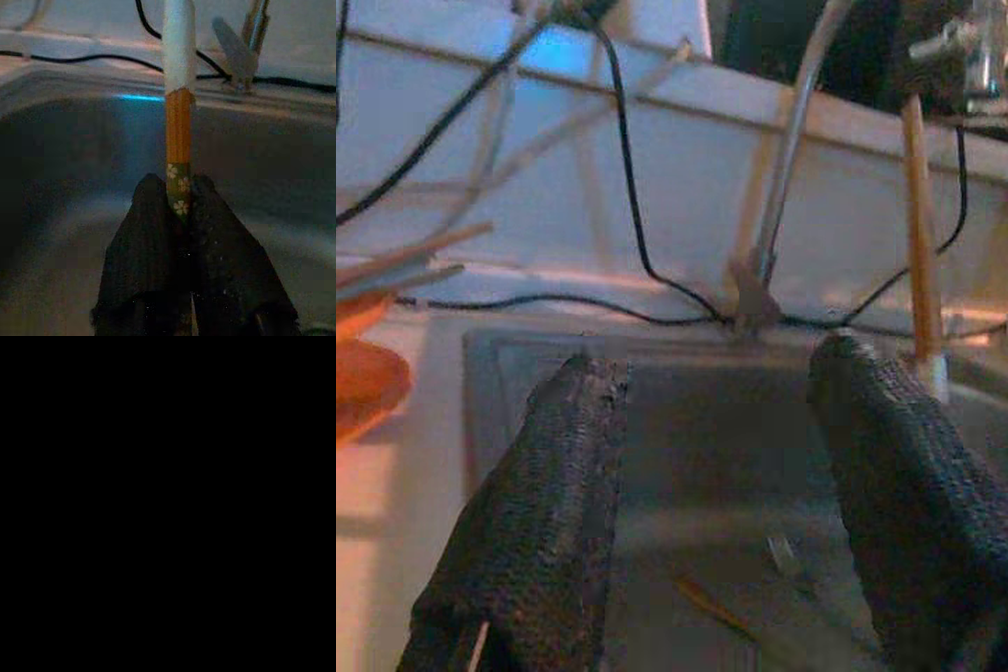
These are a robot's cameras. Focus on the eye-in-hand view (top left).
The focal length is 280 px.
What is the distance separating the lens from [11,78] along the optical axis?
319 millimetres

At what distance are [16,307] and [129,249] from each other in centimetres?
27.6

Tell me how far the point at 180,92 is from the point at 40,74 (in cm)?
31.6

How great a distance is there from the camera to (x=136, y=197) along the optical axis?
8.1 cm

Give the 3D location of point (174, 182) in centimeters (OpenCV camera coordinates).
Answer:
(0.2, 0.4, 8.0)

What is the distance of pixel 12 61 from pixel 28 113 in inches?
5.88

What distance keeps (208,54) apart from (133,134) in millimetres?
152

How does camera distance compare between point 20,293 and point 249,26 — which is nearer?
point 20,293

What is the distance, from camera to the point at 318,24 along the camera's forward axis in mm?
361

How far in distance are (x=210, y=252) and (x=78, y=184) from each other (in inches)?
12.12

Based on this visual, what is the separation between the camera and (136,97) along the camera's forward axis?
0.326 metres

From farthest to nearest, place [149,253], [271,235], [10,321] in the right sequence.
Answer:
[271,235]
[10,321]
[149,253]

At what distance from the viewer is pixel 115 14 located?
37.1cm

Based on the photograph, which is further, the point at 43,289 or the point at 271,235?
the point at 271,235

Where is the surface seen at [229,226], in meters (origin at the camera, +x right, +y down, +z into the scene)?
(0.015, 0.014, 0.069)

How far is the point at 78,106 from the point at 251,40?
212 millimetres

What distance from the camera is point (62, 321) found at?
270mm

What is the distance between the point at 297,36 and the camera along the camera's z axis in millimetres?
370

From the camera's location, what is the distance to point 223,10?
35.4 centimetres

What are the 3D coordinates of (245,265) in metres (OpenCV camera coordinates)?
(0.016, 0.021, 0.060)

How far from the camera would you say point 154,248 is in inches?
2.44

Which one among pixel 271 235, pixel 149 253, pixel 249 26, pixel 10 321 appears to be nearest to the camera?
pixel 149 253
